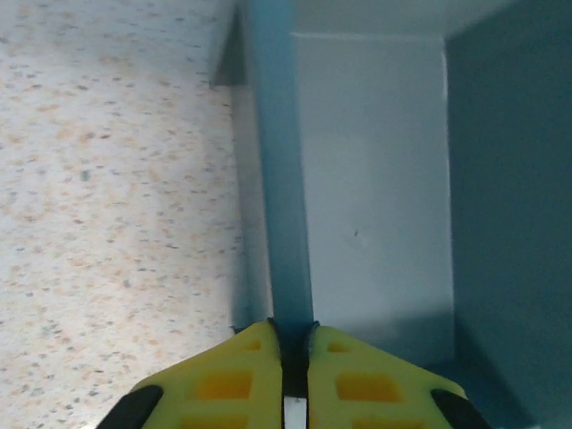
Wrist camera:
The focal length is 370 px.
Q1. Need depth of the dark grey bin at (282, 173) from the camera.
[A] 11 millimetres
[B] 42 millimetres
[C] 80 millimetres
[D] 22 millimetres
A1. C

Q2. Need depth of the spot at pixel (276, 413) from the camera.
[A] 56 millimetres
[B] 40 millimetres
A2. A

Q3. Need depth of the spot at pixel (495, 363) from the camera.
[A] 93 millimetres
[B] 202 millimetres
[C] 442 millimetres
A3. B

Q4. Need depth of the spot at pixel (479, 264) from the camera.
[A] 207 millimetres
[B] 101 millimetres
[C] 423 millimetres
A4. A

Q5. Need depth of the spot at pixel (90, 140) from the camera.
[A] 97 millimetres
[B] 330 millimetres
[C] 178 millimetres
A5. C

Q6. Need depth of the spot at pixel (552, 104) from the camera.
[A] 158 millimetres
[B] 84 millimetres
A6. A

